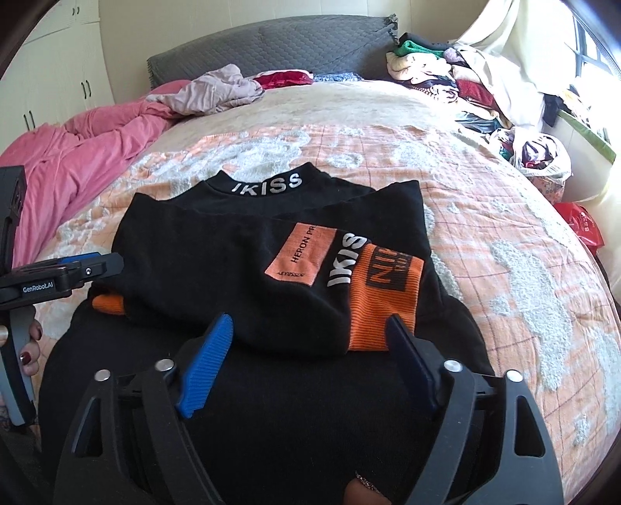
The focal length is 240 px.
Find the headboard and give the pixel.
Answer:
[271,46]

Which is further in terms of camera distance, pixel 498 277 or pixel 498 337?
pixel 498 277

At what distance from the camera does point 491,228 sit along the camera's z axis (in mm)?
229

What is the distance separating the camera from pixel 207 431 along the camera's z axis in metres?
0.107

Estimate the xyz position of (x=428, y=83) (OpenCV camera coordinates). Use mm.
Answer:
(722, -1032, 1026)

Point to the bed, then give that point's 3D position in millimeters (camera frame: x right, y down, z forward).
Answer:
[504, 217], at (267, -51, 240)

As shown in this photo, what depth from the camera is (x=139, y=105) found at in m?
0.683

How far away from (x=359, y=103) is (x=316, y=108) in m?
0.165

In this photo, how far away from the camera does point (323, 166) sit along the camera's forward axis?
351 millimetres

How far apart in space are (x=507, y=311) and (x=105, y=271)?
34.1 centimetres

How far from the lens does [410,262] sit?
6.85 inches

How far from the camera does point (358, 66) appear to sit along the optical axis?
137.9 cm

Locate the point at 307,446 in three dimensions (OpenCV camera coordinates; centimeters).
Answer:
(-0.1, 11.0, 10.4)

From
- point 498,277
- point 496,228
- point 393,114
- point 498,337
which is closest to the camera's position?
point 498,337

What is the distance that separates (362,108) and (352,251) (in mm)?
683

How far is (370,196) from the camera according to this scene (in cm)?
25.0

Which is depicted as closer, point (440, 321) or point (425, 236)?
point (440, 321)

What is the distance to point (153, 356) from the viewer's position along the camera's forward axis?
0.146 m

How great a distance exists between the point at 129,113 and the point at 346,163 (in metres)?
0.979
